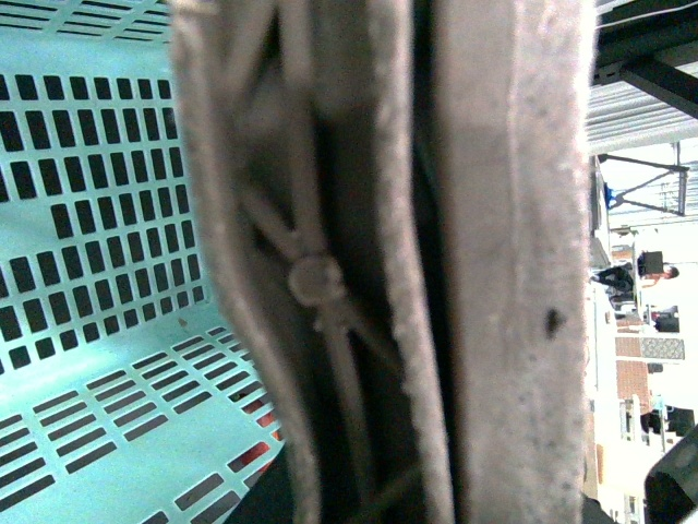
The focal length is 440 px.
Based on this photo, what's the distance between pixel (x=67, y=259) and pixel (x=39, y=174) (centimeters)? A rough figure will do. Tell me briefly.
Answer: The distance from pixel (x=67, y=259) to pixel (x=39, y=174) is 2 centimeters.
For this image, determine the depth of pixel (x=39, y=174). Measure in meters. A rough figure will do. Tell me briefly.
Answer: From where the picture was taken, pixel (x=39, y=174) is about 0.09 meters away.
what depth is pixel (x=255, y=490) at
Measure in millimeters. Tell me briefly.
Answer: Seen from the camera, pixel (x=255, y=490) lies at a depth of 63 millimeters.
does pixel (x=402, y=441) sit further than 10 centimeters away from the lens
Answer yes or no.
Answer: No.
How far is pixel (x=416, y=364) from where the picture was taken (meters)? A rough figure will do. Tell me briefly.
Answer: Pixel (x=416, y=364) is at a depth of 0.06 meters.
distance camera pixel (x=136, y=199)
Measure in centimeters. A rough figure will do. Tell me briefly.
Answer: The depth of pixel (x=136, y=199) is 10 centimeters.
